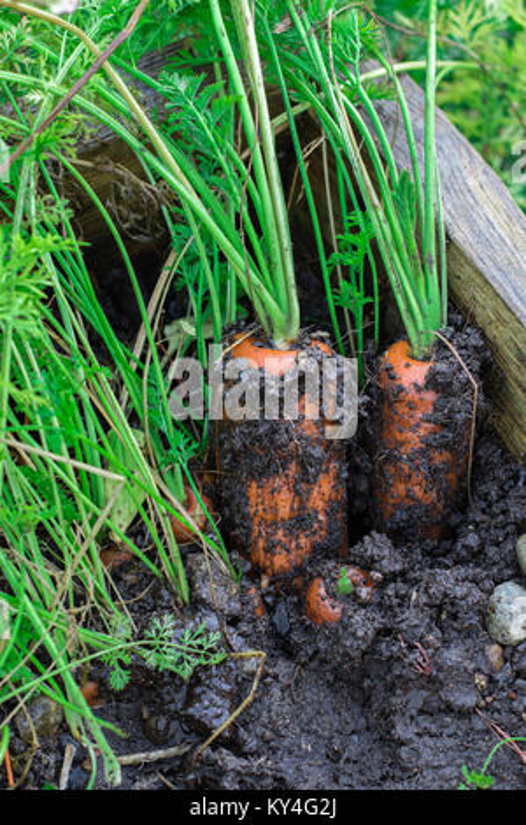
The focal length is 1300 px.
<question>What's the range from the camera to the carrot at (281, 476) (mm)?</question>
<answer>That's 499 mm.</answer>
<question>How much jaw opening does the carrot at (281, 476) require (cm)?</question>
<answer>About 4.7 cm, judging by the image.</answer>
